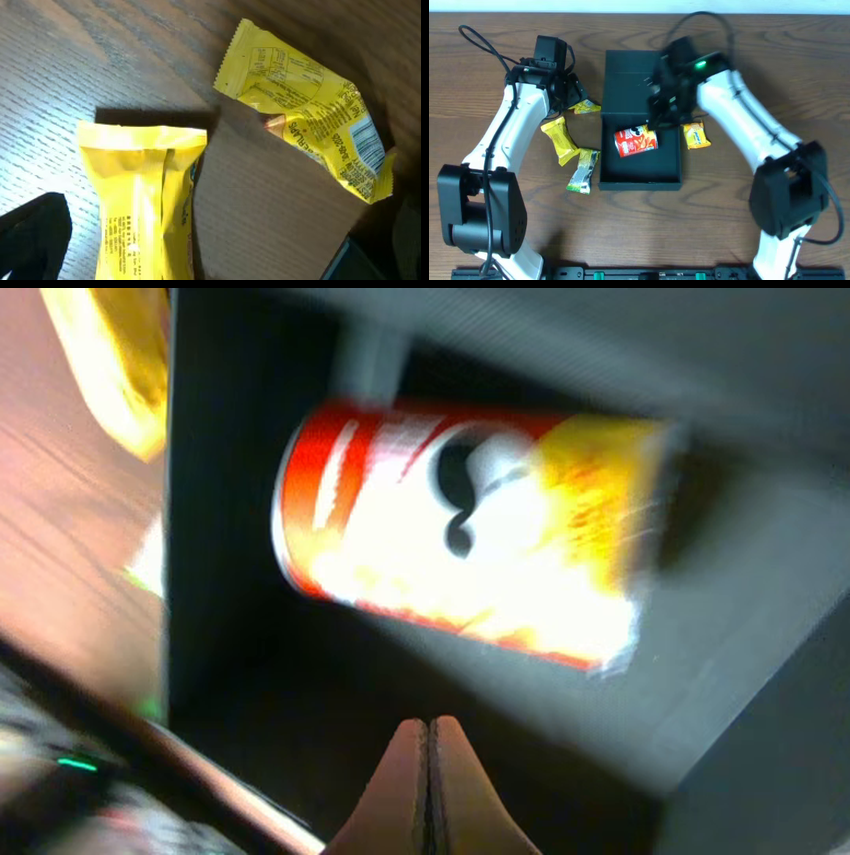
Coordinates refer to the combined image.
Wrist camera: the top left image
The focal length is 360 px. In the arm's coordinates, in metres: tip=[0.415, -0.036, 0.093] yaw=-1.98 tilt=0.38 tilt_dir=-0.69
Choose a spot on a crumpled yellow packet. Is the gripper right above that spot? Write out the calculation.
Crumpled yellow packet: pixel (303, 109)
Where the gripper would land: (209, 139)
Gap right in the picture ~ 0.045 m
Gap up in the picture ~ 0.016 m
Picture right, in the arm's axes = (cos(yaw), sin(yaw)) = (cos(-1.98), sin(-1.98)) = (-0.398, -0.917)
Picture up, in the arm's axes = (-sin(yaw), cos(yaw)) = (0.917, -0.398)
Move = gap right * picture right + gap up * picture up = 0.045 * (-0.398, -0.917) + 0.016 * (0.917, -0.398) = (-0.003, -0.048) m
Target = tip + move = (0.415, -0.036) + (-0.003, -0.048) = (0.412, -0.084) m
Length of the move = sqrt((-0.003)**2 + (-0.048)**2) = 0.048 m
Lined up (within 0.02 m)? 0.048 >= 0.02, so no
